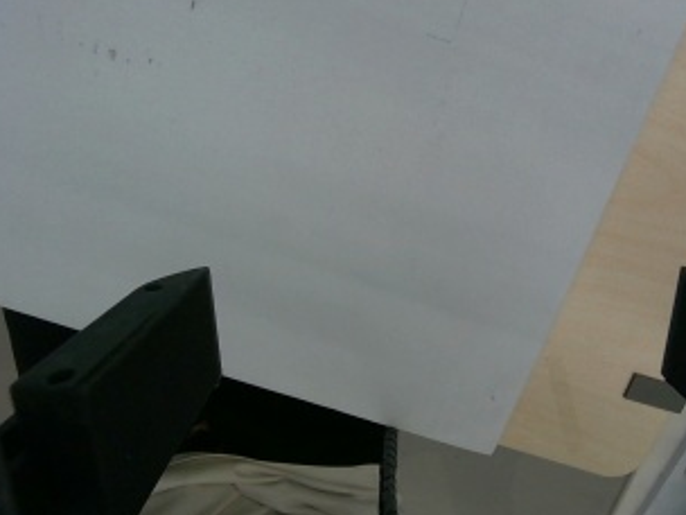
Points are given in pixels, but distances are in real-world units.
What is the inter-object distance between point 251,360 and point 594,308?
283 mm

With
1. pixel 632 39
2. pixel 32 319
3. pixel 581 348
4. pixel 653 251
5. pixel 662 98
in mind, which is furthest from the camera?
pixel 32 319

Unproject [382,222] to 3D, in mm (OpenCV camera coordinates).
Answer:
(30, -26, 366)

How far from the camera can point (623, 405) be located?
399mm

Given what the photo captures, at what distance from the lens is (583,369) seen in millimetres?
396

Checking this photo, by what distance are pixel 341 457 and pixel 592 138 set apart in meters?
0.42

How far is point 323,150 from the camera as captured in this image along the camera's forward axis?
0.36m

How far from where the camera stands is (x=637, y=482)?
1.22m

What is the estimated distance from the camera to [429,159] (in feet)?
1.15

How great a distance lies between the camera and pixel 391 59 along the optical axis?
1.106 ft

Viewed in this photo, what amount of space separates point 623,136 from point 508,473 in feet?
3.92

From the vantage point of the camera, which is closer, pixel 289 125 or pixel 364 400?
pixel 289 125

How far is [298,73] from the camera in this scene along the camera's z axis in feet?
1.14

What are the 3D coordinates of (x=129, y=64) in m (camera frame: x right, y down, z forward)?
(-0.149, -0.136, 0.362)

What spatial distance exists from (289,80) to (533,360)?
281 millimetres

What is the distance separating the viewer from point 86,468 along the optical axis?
0.06 metres

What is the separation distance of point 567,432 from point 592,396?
0.130 ft

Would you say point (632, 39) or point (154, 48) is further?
point (154, 48)

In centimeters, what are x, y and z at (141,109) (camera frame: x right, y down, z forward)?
(-14.4, -10.6, 36.9)

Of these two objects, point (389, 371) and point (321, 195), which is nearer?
point (321, 195)

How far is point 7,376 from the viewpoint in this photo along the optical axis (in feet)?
4.40

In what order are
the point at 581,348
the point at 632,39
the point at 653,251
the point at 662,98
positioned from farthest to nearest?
the point at 581,348 → the point at 653,251 → the point at 662,98 → the point at 632,39

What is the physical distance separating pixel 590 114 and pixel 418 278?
17.1 cm
